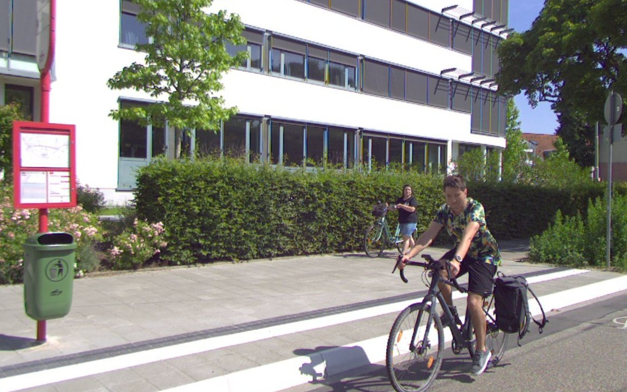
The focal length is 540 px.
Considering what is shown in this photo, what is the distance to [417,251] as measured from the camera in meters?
4.61

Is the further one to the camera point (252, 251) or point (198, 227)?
point (252, 251)

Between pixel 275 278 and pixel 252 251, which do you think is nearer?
pixel 275 278

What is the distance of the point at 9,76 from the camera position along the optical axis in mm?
14684

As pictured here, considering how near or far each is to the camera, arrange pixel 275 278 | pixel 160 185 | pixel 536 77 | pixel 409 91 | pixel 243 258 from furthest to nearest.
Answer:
pixel 409 91, pixel 536 77, pixel 243 258, pixel 160 185, pixel 275 278

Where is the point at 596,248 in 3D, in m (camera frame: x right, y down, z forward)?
(5.74, 1.04, 11.24)

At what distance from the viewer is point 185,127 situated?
35.7 feet

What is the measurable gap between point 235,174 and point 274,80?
37.1 ft

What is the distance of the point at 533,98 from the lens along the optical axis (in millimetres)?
23051

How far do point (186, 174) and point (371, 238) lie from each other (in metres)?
4.13

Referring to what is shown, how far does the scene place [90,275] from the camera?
8.18 meters

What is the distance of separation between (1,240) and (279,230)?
16.4 feet

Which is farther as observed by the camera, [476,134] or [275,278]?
[476,134]

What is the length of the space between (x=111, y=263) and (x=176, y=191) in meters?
1.56

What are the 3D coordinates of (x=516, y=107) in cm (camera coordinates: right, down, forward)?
(1380, -581, 3739)

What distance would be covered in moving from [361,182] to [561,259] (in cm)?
439

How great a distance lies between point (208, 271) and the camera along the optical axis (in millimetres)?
8917

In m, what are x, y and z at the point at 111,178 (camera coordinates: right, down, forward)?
(-6.21, -0.51, 16.52)

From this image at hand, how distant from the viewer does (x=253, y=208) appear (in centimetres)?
1036

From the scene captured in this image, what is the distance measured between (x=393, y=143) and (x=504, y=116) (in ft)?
23.9

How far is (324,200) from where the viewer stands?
11.4m

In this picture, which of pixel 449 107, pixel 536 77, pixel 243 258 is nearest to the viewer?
pixel 243 258

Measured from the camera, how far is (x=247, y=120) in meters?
23.9
